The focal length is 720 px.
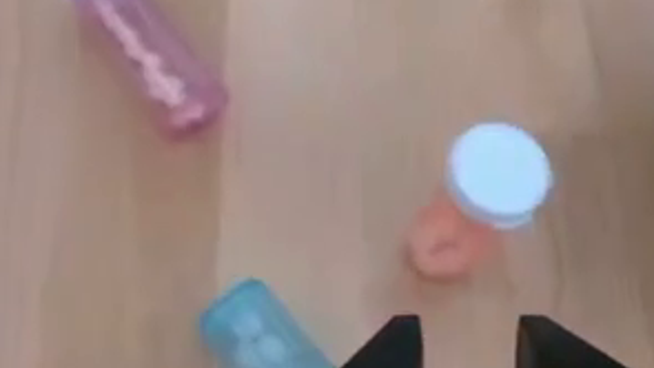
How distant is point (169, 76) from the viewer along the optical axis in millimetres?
242

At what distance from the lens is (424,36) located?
26.9 cm

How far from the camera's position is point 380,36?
0.873ft

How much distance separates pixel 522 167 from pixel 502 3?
12.3 cm

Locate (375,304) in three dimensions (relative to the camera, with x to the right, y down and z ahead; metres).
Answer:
(0.015, 0.038, 0.222)

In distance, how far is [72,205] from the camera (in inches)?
8.84

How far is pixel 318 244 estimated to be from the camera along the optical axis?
8.99 inches

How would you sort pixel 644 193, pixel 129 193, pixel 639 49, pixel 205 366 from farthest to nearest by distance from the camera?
pixel 639 49 > pixel 644 193 > pixel 129 193 > pixel 205 366

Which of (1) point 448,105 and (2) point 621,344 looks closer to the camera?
(2) point 621,344

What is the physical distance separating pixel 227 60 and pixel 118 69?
0.035 m

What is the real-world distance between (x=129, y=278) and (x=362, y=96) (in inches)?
3.90

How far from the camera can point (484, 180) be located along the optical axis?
0.176 meters

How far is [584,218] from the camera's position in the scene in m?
0.244

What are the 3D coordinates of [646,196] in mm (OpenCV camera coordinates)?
(116, 4, 251)

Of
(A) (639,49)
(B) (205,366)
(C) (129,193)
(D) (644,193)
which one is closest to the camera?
(B) (205,366)

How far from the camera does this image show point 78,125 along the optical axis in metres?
0.236

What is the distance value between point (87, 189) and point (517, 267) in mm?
138

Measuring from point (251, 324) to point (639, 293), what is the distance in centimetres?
13.2

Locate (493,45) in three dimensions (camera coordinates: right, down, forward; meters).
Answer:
(0.064, -0.053, 0.271)

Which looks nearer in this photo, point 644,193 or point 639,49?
point 644,193

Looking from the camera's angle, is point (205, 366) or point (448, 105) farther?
point (448, 105)

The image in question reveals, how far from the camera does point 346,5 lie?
270 millimetres

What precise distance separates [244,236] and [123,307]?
0.041 m
